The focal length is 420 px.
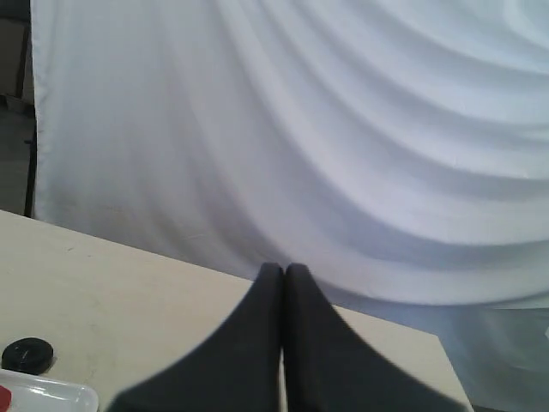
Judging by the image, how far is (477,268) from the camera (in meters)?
1.556

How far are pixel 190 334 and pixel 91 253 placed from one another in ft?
1.031

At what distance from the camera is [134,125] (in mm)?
1345

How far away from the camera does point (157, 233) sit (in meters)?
1.528

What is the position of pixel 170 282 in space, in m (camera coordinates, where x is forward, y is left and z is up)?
(0.900, 0.219, -0.199)

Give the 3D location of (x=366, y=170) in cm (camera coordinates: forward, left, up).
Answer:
(142.3, -31.4, 6.2)

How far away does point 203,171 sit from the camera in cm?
140.8

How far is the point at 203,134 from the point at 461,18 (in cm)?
82.5

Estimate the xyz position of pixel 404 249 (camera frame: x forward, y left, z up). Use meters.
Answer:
(1.543, -0.476, -0.220)

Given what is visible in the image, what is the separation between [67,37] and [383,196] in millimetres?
1108

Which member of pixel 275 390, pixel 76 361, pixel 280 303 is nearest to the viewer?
pixel 275 390

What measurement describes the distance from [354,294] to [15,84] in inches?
100.02

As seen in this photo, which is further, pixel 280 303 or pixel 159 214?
pixel 159 214

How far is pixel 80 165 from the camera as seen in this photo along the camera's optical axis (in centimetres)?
141.3

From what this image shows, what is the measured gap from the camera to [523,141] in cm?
135.5

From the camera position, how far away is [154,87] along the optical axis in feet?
4.219

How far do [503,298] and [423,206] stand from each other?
19.49 inches

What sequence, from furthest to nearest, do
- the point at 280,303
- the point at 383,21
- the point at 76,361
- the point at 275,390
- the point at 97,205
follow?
the point at 97,205, the point at 383,21, the point at 76,361, the point at 280,303, the point at 275,390

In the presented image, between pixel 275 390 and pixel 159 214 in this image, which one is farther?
pixel 159 214

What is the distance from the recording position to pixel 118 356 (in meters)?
0.675

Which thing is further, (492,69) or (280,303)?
(492,69)

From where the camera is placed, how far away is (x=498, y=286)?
158.0cm

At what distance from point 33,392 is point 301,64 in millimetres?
1030
